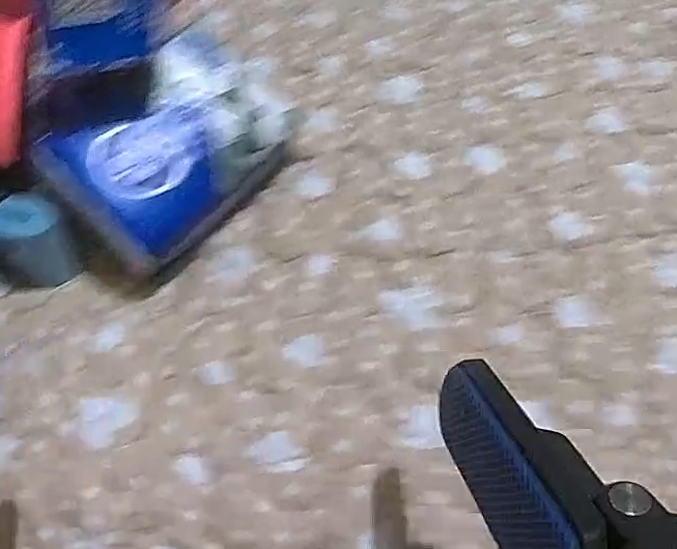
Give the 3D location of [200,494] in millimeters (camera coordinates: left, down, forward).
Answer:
(34, 59, 160)

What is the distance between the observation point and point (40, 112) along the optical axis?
18.6 cm

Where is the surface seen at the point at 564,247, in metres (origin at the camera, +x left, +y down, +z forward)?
(-0.073, -0.007, 0.196)

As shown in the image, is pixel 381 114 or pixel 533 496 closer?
pixel 533 496

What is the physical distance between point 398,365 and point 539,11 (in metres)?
0.179

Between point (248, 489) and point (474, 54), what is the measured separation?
0.186 m

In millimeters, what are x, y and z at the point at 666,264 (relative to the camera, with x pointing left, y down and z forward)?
(-107, 0, 188)

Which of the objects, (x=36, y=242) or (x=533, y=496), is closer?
(x=533, y=496)

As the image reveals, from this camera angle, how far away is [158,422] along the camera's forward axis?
17.2cm

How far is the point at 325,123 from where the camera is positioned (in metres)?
0.233

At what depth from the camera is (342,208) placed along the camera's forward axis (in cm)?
21.1

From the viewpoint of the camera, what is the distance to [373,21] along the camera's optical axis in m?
0.266

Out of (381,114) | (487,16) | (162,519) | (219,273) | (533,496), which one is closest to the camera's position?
(533,496)

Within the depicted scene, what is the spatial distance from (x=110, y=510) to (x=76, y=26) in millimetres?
136

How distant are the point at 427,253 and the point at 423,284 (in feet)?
0.038

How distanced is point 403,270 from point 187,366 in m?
0.071

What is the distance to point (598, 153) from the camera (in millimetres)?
215

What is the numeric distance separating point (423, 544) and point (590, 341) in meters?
0.074

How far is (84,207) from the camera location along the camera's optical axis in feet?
0.591

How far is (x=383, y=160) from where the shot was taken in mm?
222

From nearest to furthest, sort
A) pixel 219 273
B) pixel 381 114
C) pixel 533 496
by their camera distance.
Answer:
1. pixel 533 496
2. pixel 219 273
3. pixel 381 114

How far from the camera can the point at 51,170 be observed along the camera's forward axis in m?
0.179
